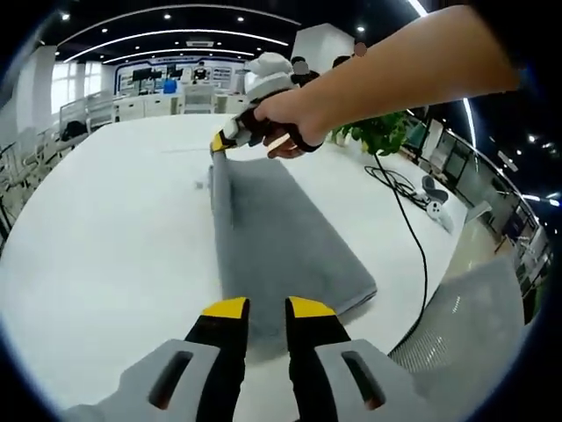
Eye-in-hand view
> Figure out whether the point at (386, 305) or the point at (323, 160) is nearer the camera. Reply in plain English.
The point at (386, 305) is the nearer one.
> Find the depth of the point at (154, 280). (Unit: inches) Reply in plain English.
It's about 6.4 inches away.
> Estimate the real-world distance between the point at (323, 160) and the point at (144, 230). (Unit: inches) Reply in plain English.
About 22.1 inches.
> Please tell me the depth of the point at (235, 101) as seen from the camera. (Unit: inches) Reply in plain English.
Its depth is about 89.1 inches.
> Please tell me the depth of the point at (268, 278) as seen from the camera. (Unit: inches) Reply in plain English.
I'd estimate 7.6 inches.
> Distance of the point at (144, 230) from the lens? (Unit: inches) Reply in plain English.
Maybe 8.3 inches.
